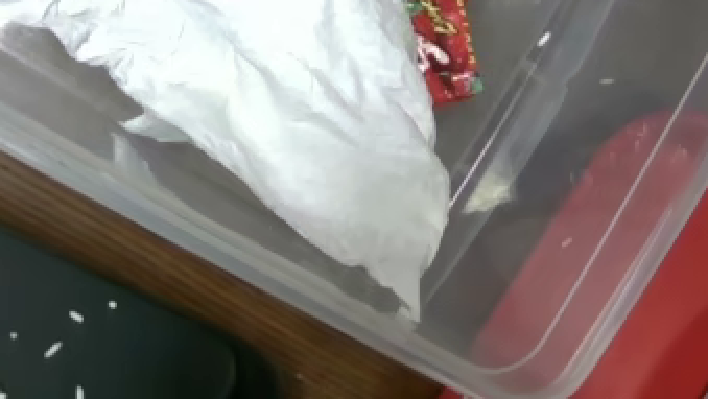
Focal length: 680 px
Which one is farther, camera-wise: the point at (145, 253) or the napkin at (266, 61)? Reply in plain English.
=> The point at (145, 253).
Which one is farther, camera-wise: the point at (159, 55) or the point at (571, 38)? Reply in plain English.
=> The point at (571, 38).
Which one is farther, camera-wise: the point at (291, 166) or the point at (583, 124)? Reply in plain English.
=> The point at (583, 124).
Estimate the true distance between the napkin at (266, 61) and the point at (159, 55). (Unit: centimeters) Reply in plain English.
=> About 3.0 cm apart.
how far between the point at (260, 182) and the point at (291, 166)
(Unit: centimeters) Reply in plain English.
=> Straight line: 1.0 cm.
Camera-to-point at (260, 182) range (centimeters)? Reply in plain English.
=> I'd estimate 19.2 cm.
